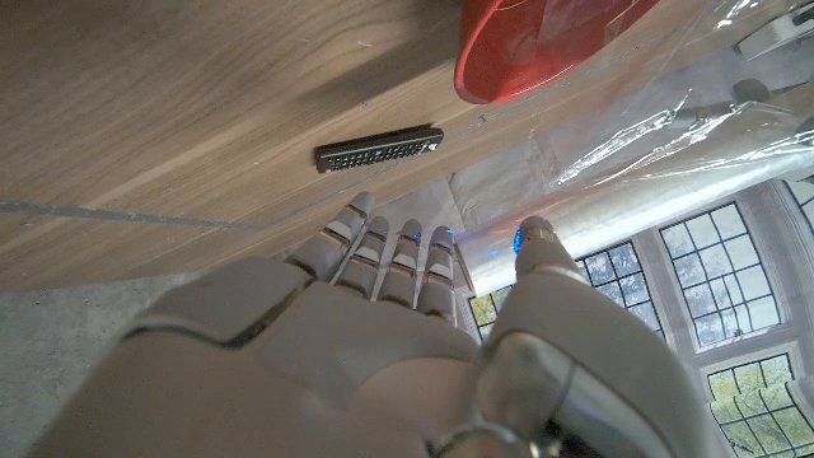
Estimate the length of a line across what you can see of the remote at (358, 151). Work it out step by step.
Real span ≈ 16.8 cm
Endpoints: (314, 161), (442, 135)
Apparent span = √((442 − 314)² + (161 − 135)²) = 131 px
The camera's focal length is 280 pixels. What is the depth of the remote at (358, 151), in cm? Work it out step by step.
Depth = focal length × real span ÷ apparent span = 280 × 16.8 ÷ 131 = 35.9 cm
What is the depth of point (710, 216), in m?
0.633
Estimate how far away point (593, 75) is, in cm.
46.7
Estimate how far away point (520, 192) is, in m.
0.701
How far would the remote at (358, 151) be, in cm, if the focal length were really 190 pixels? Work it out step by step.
Depth = focal length × real span ÷ apparent span = 190 × 16.8 ÷ 131 = 24.4 cm
